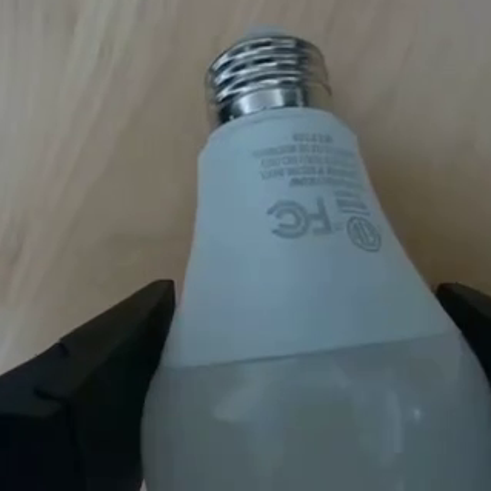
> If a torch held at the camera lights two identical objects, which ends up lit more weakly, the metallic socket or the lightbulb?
the metallic socket
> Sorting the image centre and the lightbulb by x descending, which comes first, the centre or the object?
the object
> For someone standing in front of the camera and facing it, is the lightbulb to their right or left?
left
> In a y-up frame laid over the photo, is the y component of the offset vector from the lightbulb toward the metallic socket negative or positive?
positive
